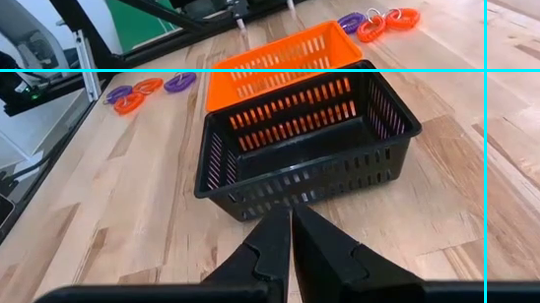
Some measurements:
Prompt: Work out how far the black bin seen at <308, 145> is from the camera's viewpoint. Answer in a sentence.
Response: The black bin seen at <308, 145> lies at roughly 30.2 cm from the camera.

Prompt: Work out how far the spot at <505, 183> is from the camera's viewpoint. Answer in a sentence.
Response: The spot at <505, 183> is at a depth of 21.0 cm.

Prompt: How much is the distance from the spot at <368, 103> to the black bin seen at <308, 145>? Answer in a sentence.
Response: Taking depth into account, the spot at <368, 103> and the black bin seen at <308, 145> are 6.5 cm apart.

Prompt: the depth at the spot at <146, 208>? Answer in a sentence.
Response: Measured from the camera, the spot at <146, 208> is 31.0 cm away.

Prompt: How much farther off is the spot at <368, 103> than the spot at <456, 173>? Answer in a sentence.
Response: Seen from the camera, the spot at <368, 103> lies further off than the spot at <456, 173> by about 5.9 cm.

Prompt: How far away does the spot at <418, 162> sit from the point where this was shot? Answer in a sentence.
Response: Seen from the camera, the spot at <418, 162> lies at a depth of 24.5 cm.

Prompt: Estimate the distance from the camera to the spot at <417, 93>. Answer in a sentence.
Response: The spot at <417, 93> lies at roughly 31.0 cm from the camera.

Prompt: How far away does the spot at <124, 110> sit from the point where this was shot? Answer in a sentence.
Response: The estimated depth of the spot at <124, 110> from the camera is 51.4 cm.

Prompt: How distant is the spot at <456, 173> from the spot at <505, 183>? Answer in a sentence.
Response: Going straight from the spot at <505, 183> to the spot at <456, 173> covers 2.9 cm.

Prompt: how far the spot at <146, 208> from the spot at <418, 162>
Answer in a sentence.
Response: The 3D distance between the spot at <146, 208> and the spot at <418, 162> comes to 24.7 cm.

